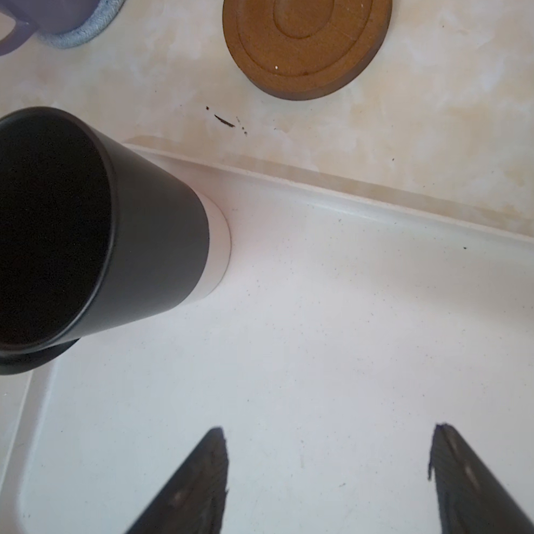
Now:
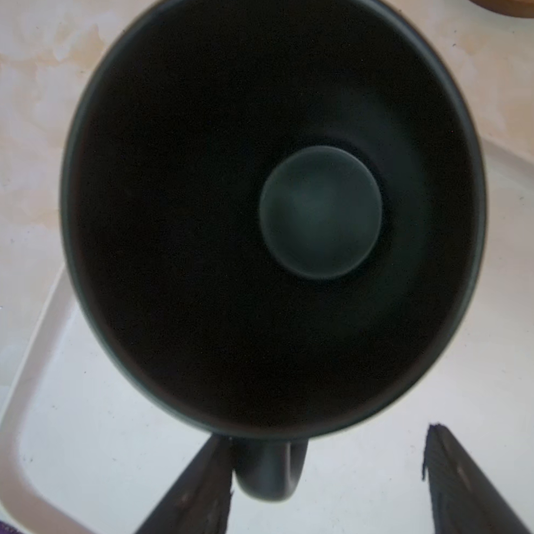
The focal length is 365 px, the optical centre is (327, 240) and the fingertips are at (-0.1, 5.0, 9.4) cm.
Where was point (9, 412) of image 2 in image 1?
[9, 476]
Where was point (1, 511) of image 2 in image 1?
out of view
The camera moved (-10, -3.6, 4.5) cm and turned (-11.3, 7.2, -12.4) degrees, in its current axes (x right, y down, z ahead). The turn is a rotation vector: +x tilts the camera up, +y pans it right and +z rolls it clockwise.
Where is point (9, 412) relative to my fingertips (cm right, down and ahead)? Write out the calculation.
Same point in image 1: (9, 476)
Lens distortion: small
With the camera's turn undone = (9, 476) rotated by (11.3, -7.2, 12.4) degrees = (-87, 330)
Shift in x = -87 - 9 = -96 px
Pixels from centre = -87 - 327 = -414 px
Depth = (focal length × move right - pixels from centre × move ahead) / shift = (365 × (-10) - (-414) × 4.5) / (-96) = (-3650 - (-1863)) / (-96) = -1787 / (-96) = 18.6 cm
Right of the camera ≈ -16.3 cm
Down from the camera ≈ 8.3 cm
From the fingertips = (right, down, depth) - fingertips = (-16.3, 8.3, 18.6) - (-0.1, 5.0, 9.4) = (-16.2, 3.3, 9.2) cm
If I closed now, would that point be between the fingertips? no
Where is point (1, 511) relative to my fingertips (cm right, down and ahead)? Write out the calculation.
Same point in image 1: out of view, so can't triangulate
Estimated depth ≈ 18.9 cm
Right of the camera ≈ -16.9 cm
Down from the camera ≈ 13.2 cm
From the fingertips = (right, down, depth) - fingertips = (-16.9, 13.2, 18.9) - (-0.1, 5.0, 9.4) = (-16.8, 8.2, 9.5) cm
If I closed now, would that point be between the fingertips? no
